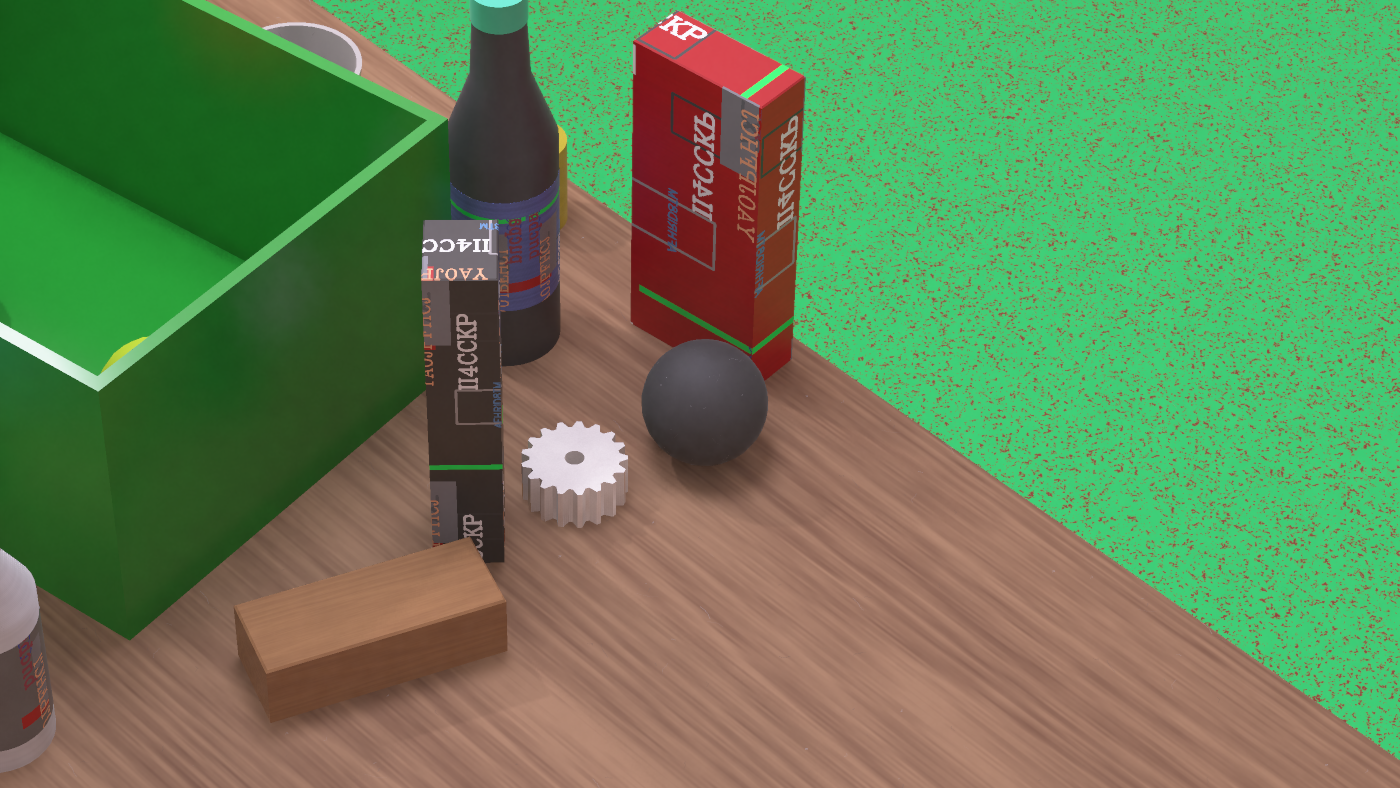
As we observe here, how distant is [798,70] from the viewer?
3.448 m

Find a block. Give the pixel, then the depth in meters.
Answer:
(370, 629), 1.767 meters

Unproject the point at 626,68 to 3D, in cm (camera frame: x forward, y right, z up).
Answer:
(344.5, -7.0, 31.1)

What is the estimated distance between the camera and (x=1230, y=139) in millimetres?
3384

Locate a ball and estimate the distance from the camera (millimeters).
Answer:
[704, 402], 1865 millimeters

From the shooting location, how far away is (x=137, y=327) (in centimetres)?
197.9

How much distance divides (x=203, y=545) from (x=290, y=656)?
0.106m

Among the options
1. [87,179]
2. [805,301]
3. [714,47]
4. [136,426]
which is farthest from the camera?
[805,301]

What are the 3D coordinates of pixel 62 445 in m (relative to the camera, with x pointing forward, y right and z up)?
(1.743, -0.308, -0.025)

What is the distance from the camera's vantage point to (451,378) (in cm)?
176.6

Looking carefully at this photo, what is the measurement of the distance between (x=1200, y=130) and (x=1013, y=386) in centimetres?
41.2

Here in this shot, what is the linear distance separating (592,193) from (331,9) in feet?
1.238

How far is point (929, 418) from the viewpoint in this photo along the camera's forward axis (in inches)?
121.79

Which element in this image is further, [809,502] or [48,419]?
[809,502]

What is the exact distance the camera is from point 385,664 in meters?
1.777

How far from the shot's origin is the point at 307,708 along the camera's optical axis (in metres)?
1.774

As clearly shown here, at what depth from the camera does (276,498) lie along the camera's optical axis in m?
1.869

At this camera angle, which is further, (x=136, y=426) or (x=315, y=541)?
(x=315, y=541)

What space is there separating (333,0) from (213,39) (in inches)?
63.27
